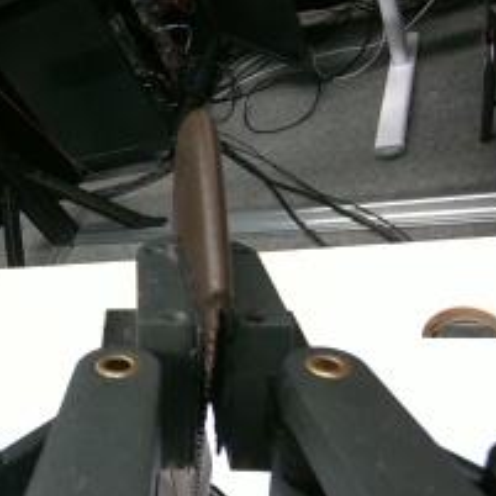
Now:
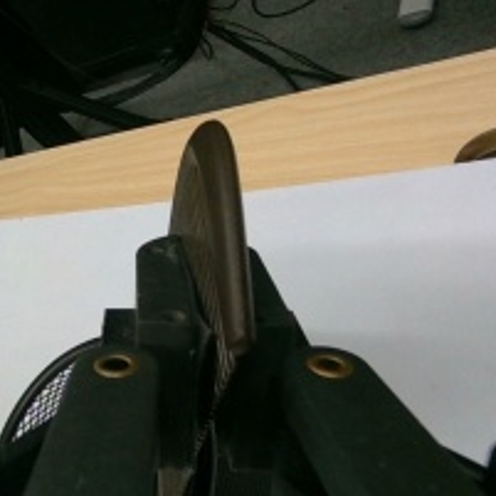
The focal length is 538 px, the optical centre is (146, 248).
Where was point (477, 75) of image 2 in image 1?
[441, 259]
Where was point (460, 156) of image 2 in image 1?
[428, 325]
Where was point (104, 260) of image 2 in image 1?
hidden
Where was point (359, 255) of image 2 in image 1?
hidden
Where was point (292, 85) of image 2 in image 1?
[278, 198]
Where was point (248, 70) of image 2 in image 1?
[237, 178]
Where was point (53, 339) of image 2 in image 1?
hidden
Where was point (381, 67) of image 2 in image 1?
[358, 191]
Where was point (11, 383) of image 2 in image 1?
hidden
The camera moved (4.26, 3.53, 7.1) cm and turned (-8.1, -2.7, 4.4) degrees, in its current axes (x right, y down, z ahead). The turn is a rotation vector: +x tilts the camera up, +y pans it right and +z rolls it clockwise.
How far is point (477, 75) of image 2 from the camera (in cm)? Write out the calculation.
Same point in image 1: (441, 259)
Lens distortion: small
Corrected for the turn = (441, 259) rotated by (8.1, 2.7, -4.4) degrees = (475, 157)
Parallax in y = 157 - 75 = 82 px
Pixels from centre = 157 - 248 = -91 px
Depth = (focal length * move down - pixels from centre * move ahead) / parallax = (538 * 3.53 - (-91) * 7.1) / 82 = (1899.14 - (-646.1)) / 82 = 2545.24 / 82 = 31.0 cm
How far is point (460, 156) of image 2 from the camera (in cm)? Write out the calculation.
Same point in image 1: (428, 325)
Lens distortion: small
Corrected for the turn = (428, 325) rotated by (8.1, 2.7, -4.4) degrees = (461, 226)
Parallax in y = 226 - 156 = 70 px
Pixels from centre = 226 - 248 = -22 px
Depth = (focal length * move down - pixels from centre * move ahead) / parallax = (538 * 3.53 - (-22) * 7.1) / 70 = (1899.14 - (-156.2)) / 70 = 2055.34 / 70 = 29.4 cm
